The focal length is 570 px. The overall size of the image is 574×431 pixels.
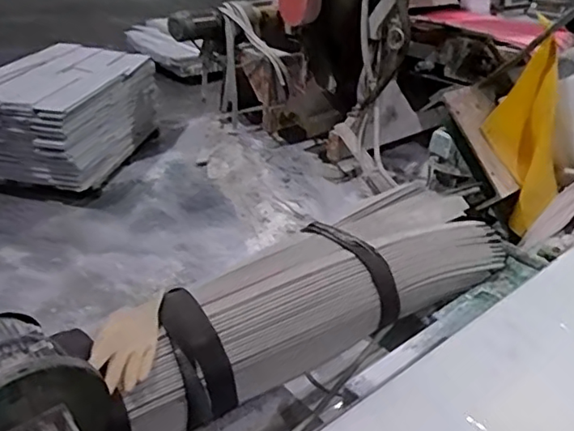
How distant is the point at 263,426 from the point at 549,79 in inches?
40.77

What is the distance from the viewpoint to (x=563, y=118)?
1.357 m

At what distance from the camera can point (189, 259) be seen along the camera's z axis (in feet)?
7.657

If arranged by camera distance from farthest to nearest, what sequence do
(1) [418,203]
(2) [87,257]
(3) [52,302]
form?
(2) [87,257]
(3) [52,302]
(1) [418,203]

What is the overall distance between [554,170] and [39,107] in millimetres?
2041

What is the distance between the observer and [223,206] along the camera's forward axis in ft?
8.782

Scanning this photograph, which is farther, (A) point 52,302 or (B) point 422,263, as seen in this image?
(A) point 52,302

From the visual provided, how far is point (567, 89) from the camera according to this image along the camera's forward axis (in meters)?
1.347

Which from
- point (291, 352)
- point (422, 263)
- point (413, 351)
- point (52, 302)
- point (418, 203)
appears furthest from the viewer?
point (52, 302)

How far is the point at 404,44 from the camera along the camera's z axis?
2620 millimetres

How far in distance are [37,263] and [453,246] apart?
174.0 centimetres

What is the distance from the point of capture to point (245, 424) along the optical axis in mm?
1212

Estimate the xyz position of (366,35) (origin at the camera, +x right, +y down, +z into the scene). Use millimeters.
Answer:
(395, -897, 2816)

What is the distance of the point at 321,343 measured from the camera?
1081 millimetres

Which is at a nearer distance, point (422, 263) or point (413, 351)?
point (413, 351)

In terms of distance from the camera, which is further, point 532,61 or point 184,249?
point 184,249

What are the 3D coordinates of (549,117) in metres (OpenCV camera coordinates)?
(0.633, -0.235, 1.367)

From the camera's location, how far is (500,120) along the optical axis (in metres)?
1.407

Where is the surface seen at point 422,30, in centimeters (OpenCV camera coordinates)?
(64.1, -87.7, 268.1)

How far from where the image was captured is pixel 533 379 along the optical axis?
86.3 cm

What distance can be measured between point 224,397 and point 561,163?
3.163 ft

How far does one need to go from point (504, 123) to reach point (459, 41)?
4.929 feet

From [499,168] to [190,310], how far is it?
0.824m
